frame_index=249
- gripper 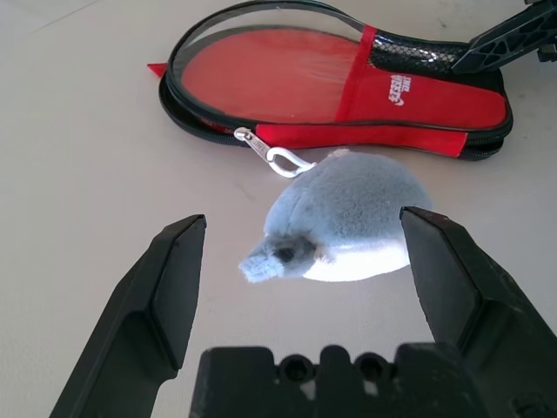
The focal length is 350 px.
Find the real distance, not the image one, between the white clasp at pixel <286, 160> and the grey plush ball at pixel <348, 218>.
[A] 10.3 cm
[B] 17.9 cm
A
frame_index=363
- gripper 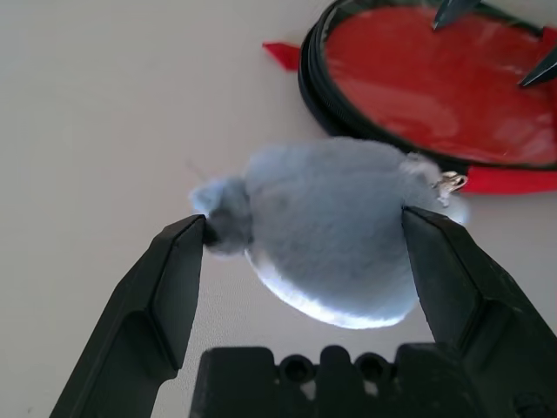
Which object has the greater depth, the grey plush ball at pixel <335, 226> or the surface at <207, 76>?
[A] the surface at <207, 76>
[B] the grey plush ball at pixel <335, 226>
A
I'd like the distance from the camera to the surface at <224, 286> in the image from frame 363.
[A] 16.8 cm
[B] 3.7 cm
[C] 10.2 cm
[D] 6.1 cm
A
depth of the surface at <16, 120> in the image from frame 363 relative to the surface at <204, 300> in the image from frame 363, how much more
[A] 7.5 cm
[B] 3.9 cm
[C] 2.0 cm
B
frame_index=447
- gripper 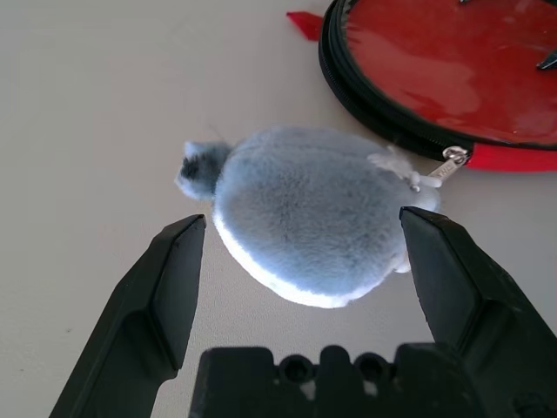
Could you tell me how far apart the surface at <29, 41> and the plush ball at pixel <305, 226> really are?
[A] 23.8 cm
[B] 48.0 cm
A
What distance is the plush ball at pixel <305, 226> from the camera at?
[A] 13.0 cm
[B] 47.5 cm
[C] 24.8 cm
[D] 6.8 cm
A
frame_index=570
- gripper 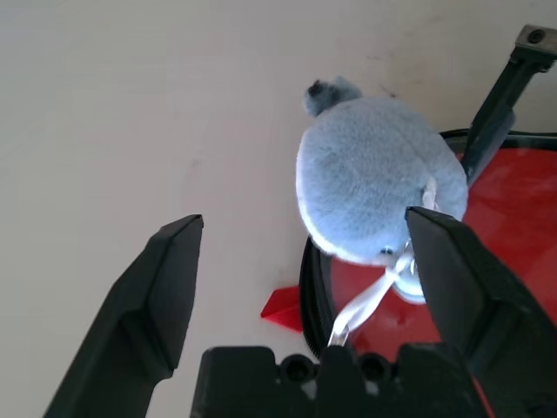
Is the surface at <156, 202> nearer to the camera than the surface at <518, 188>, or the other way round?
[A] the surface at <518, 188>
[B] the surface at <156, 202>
A
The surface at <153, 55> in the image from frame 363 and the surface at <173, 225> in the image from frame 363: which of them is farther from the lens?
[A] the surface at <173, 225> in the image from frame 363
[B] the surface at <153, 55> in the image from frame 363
B
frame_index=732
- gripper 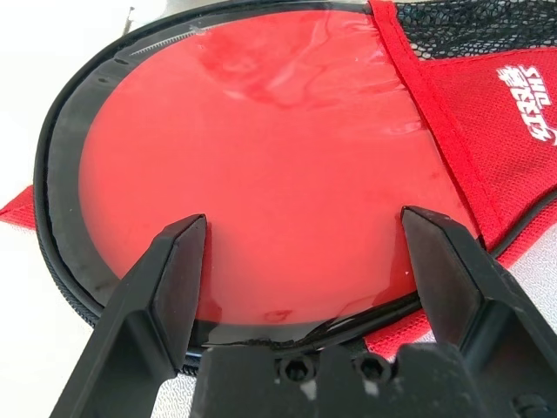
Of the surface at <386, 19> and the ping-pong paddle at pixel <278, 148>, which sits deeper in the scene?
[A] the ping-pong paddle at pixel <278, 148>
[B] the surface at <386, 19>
B
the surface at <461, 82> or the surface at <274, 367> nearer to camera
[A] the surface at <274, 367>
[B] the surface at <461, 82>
A
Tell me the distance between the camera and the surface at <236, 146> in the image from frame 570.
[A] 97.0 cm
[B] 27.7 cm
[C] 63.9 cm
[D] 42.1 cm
B
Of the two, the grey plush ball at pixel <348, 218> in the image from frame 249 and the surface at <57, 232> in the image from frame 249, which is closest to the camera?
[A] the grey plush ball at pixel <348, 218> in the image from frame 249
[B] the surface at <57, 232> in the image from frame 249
A
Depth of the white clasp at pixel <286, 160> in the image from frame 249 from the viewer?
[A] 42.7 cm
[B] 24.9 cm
B
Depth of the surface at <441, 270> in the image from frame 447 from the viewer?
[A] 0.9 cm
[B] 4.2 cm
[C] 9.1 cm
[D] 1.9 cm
C
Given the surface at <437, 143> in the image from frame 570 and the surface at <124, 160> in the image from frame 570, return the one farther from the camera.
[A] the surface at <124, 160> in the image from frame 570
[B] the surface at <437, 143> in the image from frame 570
A
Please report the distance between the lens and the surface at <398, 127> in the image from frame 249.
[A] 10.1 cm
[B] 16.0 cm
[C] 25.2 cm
C
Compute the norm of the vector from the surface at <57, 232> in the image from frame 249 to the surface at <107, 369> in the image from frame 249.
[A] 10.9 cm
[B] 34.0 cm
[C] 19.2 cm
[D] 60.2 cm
C
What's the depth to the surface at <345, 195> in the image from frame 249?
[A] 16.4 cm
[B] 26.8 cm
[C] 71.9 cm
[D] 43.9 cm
A
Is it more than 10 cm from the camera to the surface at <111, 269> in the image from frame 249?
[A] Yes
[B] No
A
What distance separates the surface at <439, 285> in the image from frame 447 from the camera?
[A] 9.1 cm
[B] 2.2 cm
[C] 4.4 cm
A
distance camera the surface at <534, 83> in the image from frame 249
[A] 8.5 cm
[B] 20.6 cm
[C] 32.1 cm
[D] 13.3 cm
C
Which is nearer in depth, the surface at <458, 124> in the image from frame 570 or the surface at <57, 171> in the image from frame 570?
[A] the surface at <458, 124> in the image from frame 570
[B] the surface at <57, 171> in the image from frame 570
A
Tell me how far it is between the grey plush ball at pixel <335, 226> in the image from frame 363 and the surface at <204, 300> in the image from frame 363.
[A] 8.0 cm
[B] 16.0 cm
A
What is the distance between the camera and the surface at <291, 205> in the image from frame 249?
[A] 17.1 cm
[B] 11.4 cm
A
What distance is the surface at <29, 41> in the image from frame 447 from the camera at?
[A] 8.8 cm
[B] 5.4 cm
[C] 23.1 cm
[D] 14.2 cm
C
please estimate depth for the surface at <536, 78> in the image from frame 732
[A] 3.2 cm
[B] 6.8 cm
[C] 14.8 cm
C
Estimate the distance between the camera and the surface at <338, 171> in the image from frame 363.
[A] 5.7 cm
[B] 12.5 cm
B
